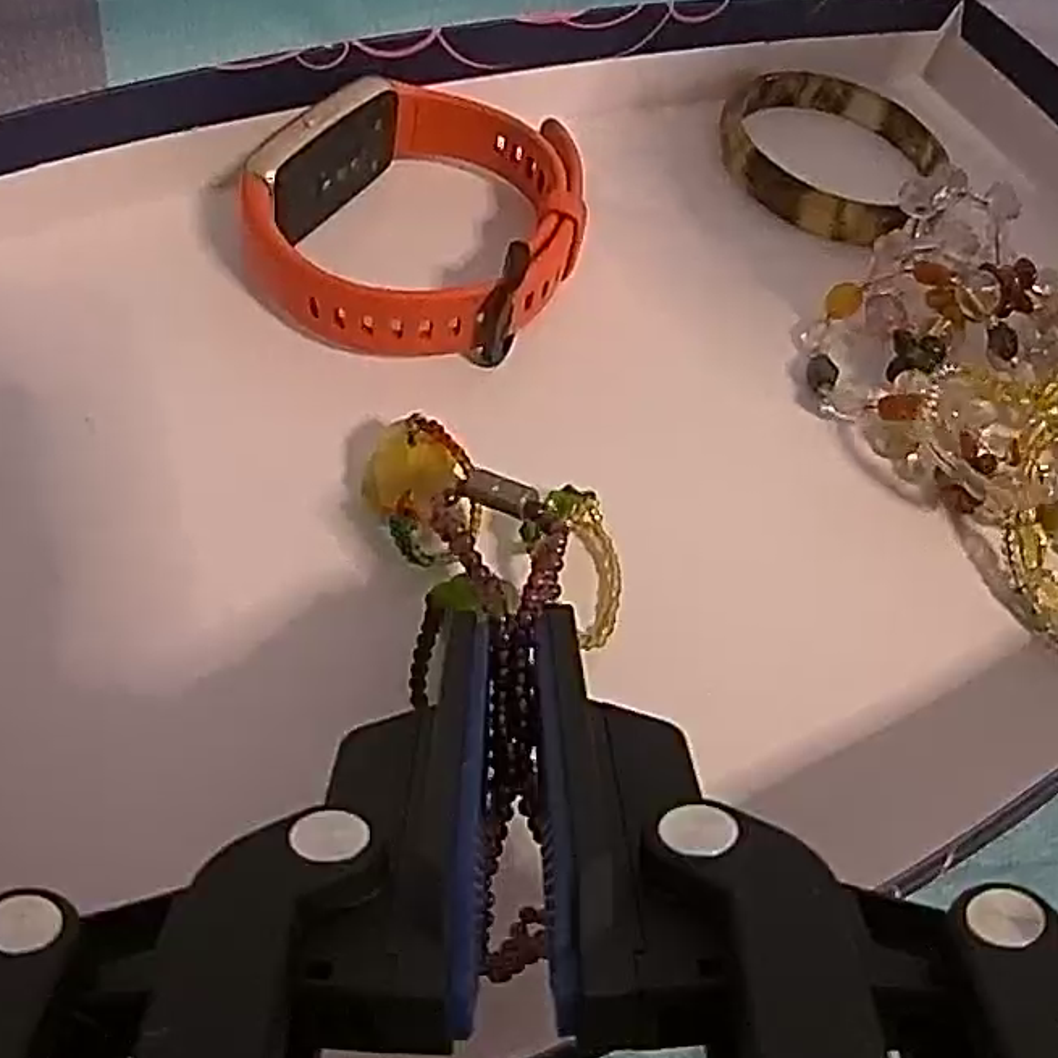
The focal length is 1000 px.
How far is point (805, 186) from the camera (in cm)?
21.6
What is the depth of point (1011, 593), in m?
0.162
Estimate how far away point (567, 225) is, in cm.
18.8
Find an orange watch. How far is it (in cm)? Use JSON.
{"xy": [335, 152], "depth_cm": 19.5}
